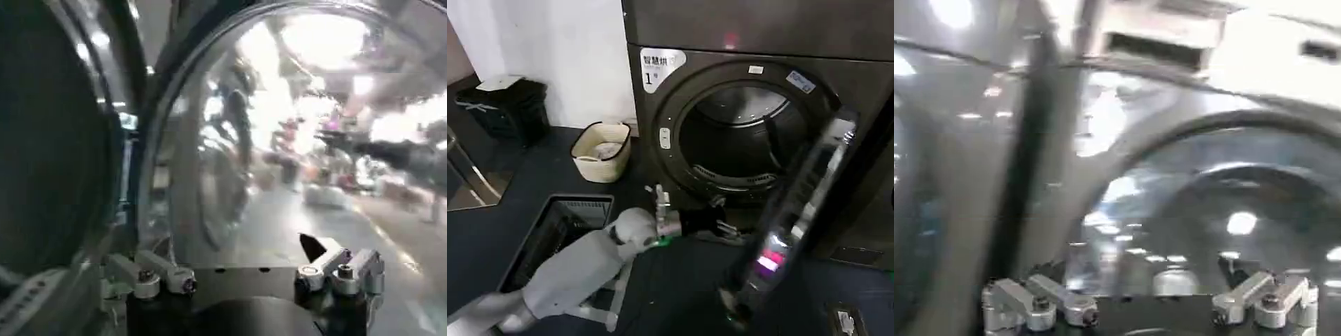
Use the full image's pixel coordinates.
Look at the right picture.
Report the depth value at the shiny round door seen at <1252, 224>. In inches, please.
It's about 18.3 in away.
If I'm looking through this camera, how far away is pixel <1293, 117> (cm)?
Somewhere near 45.5 cm.
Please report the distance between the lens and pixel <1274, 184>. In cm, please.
45.9 cm, roughly.
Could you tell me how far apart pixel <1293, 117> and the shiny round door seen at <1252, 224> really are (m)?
Roughly 0.151 m.
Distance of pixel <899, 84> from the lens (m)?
Approximately 0.496 m.
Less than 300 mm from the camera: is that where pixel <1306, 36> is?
no
